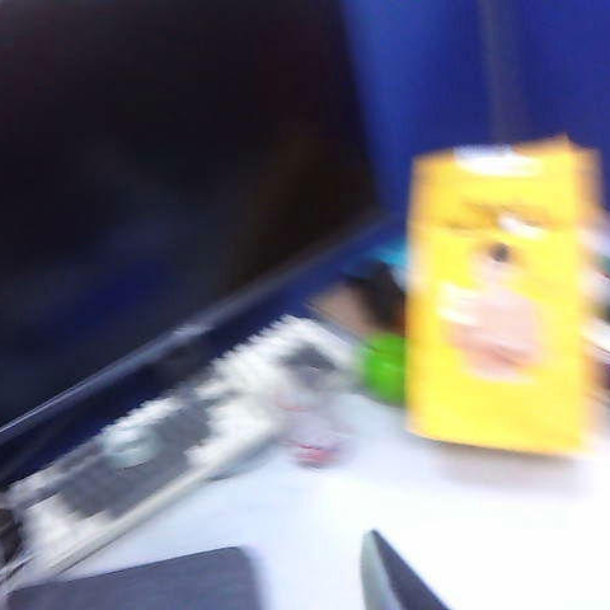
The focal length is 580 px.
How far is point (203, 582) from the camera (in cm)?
54.6
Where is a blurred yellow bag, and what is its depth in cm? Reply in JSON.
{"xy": [497, 306], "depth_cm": 55.3}
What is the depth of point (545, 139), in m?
0.918
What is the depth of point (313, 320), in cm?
86.0
